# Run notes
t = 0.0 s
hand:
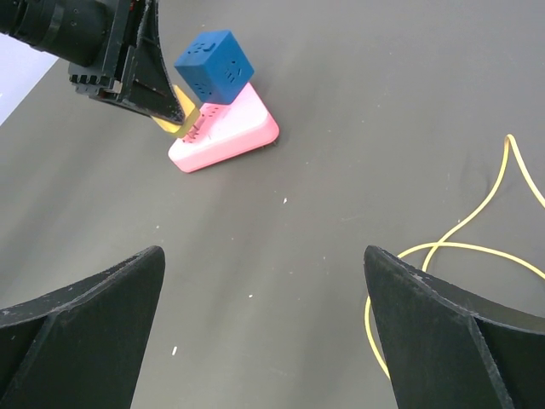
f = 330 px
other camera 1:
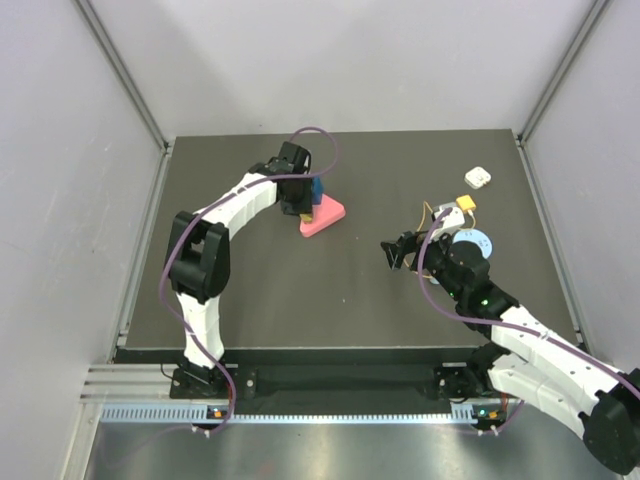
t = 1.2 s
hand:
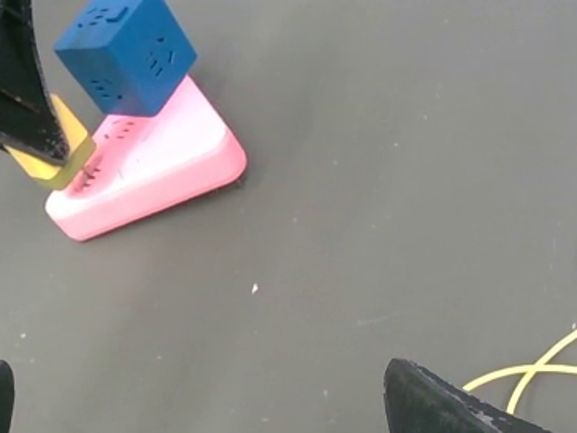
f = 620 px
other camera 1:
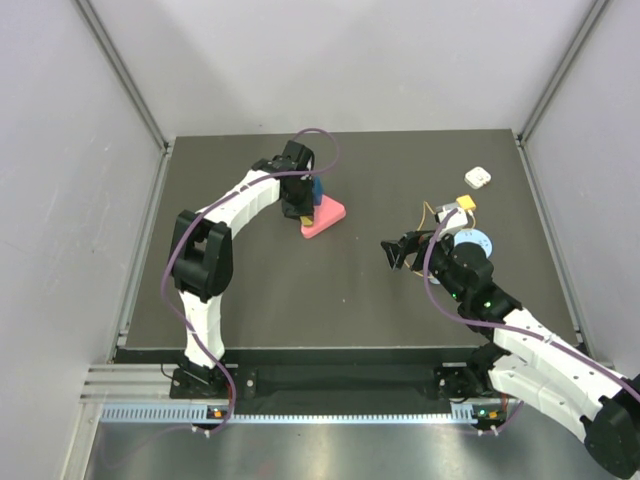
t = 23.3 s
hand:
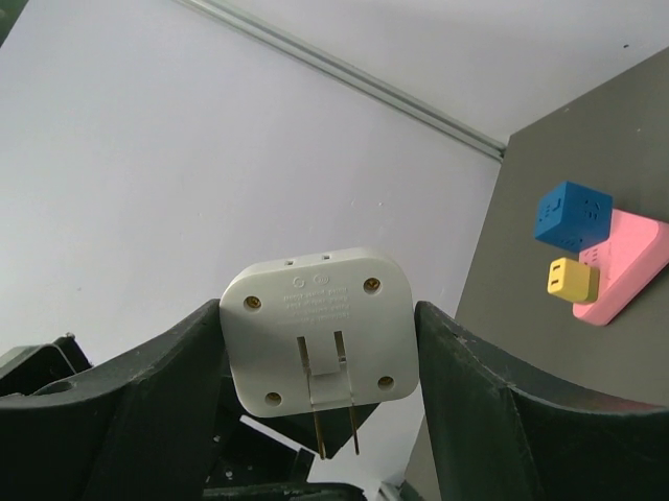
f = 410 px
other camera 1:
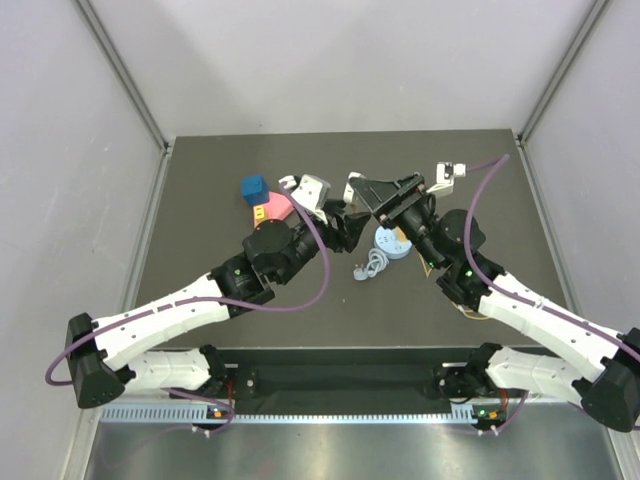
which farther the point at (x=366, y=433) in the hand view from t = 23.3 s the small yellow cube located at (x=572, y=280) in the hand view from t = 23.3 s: The point at (x=366, y=433) in the hand view from t = 23.3 s
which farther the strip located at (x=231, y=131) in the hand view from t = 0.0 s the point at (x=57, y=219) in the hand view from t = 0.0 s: The point at (x=57, y=219) in the hand view from t = 0.0 s
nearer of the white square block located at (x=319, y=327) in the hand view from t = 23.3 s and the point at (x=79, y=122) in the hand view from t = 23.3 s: The white square block located at (x=319, y=327) in the hand view from t = 23.3 s
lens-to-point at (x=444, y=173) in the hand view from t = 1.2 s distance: 39.1 centimetres
